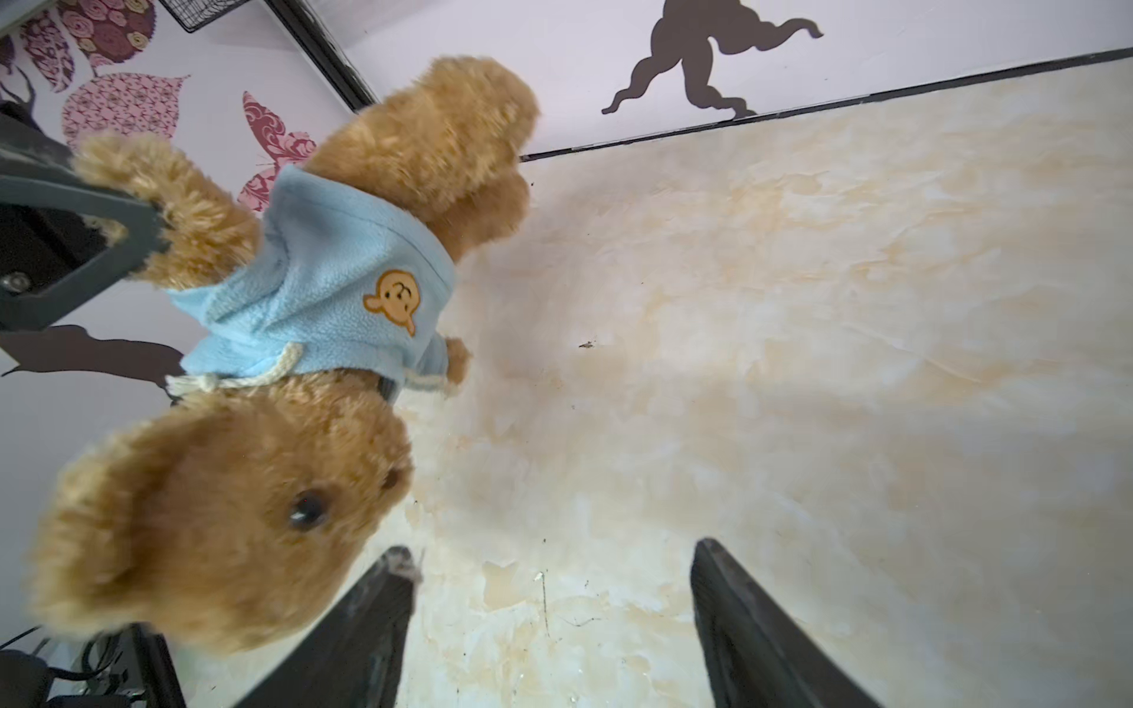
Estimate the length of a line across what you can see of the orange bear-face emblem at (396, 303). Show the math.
Physical span ≈ 2.5 cm
Endpoints: (387, 319), (413, 276)
Span in pixels = √((413 − 387)² + (319 − 276)²) = 50 px
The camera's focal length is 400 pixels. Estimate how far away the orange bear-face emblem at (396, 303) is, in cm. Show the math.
Distance = focal length × physical span ÷ span in pixels = 400 × 2.5 ÷ 50 = 20.0 cm
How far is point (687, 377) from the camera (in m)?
0.31
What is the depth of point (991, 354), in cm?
22.8
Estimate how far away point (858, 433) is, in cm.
23.7
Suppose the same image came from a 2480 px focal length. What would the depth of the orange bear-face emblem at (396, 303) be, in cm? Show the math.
Distance = focal length × physical span ÷ span in pixels = 2480 × 2.5 ÷ 50 = 124.0 cm
